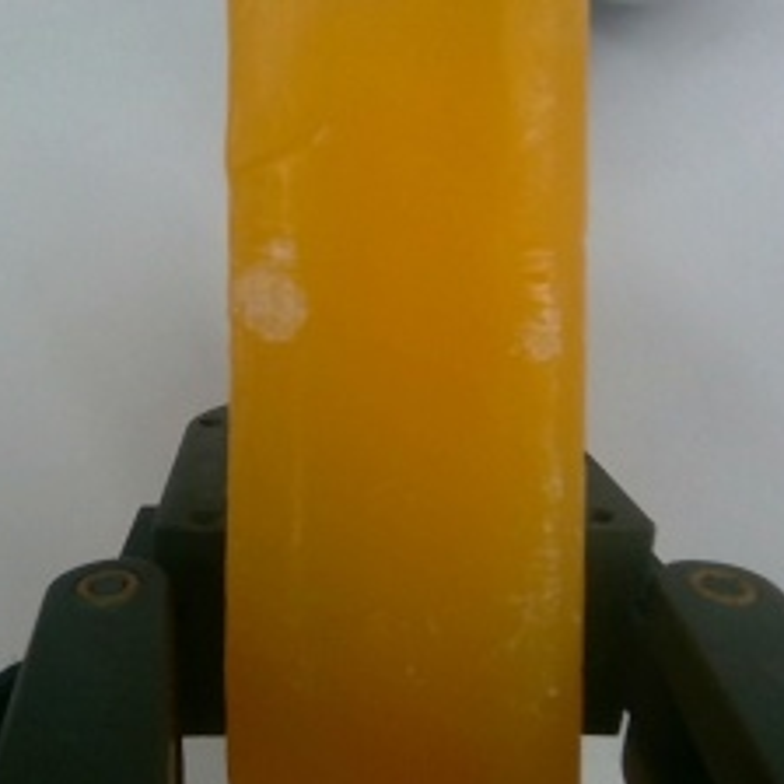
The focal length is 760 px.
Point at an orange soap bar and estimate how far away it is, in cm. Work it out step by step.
Location: (411, 127)
Opposite edges: (232, 420), (582, 420)
Span in the image = 582 − 232 = 350 px
True span ≈ 3.2 cm
Distance from the camera = focal length × true span / span in the image = 760 × 3.2 / 350 = 6.9 cm
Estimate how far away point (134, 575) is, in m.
0.078
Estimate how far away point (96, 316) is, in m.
0.190
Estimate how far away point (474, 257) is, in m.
0.066
